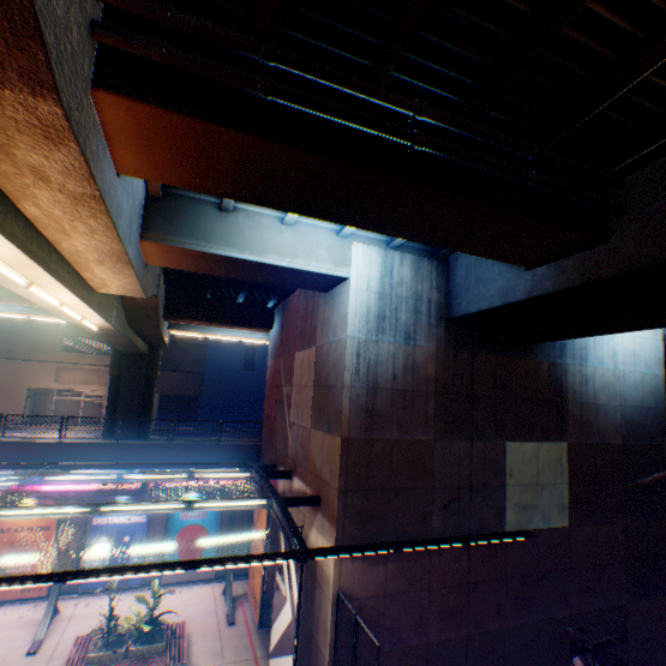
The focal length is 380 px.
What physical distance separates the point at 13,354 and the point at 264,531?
111ft

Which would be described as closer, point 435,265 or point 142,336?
point 435,265

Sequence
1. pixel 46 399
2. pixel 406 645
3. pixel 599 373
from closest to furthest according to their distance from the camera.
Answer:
1. pixel 406 645
2. pixel 599 373
3. pixel 46 399

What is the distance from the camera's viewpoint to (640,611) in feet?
47.8

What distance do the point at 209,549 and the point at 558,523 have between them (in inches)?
661

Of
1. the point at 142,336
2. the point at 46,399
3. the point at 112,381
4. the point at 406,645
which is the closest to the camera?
the point at 406,645

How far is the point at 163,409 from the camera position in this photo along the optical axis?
151 feet

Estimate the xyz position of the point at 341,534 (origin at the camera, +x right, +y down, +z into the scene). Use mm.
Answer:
(248, 5782, 10802)

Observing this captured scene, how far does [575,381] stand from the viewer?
14861mm

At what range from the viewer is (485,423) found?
1309cm

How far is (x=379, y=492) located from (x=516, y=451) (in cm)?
551

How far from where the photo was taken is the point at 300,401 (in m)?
15.5

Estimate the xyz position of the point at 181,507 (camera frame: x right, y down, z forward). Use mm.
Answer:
(-4296, 4957, 10793)

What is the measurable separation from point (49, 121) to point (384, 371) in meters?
9.64

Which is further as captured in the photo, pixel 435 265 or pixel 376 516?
pixel 435 265

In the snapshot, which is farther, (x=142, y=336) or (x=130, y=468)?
(x=142, y=336)

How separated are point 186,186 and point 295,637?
11770mm

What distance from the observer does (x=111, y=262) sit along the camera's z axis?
918 centimetres

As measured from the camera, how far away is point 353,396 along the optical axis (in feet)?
37.7

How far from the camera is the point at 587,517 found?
46.6 feet

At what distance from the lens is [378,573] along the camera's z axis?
1104 cm

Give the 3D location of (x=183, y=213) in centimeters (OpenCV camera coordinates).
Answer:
(-402, -321, 1047)

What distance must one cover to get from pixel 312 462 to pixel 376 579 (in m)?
4.04
